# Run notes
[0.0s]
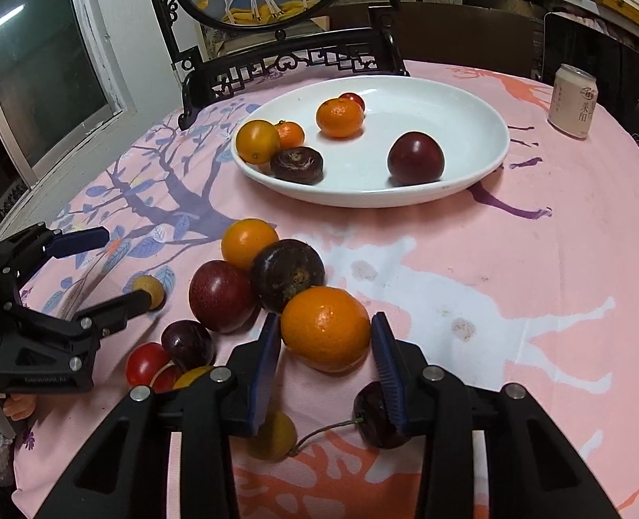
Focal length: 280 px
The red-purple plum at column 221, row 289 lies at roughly 13.7 cm from the camera.
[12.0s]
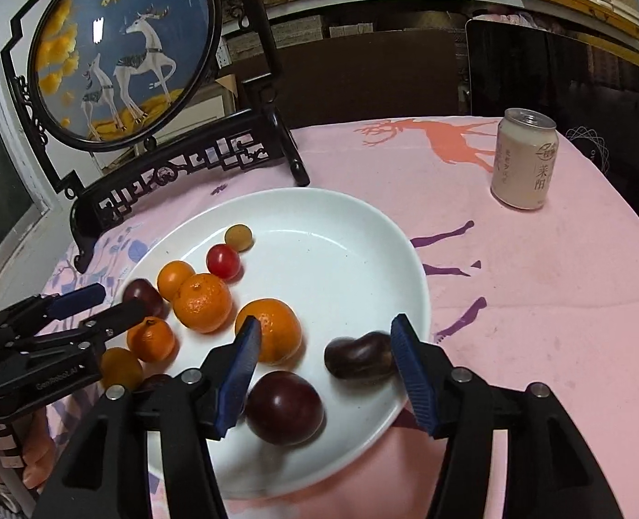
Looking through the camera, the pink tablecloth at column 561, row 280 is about 16.0 cm away.
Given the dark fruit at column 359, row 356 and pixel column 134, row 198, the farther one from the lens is pixel column 134, row 198.
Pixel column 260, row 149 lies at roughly 37.0 cm from the camera.
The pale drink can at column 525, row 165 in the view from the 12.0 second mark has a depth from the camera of 19.1 cm.
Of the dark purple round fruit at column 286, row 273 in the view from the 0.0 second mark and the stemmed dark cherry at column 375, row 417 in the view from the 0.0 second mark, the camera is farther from the dark purple round fruit.
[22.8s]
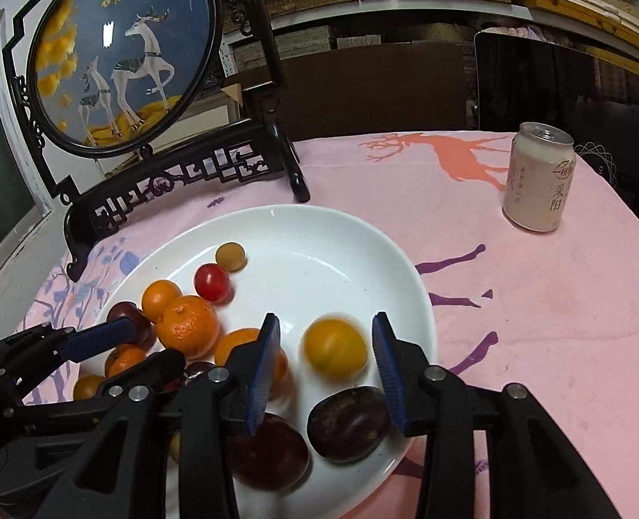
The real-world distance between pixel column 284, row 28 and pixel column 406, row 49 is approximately 44.9 cm.
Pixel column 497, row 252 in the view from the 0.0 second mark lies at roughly 15.2 cm from the camera.
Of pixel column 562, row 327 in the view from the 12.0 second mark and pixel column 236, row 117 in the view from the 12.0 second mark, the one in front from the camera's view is pixel column 562, row 327 in the view from the 12.0 second mark.
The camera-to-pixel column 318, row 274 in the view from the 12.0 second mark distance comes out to 21.8 cm.
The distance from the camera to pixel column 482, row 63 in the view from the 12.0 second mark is 60.3 cm.
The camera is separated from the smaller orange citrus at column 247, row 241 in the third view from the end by 15.3 cm.
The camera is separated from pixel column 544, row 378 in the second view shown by 12.1 cm.
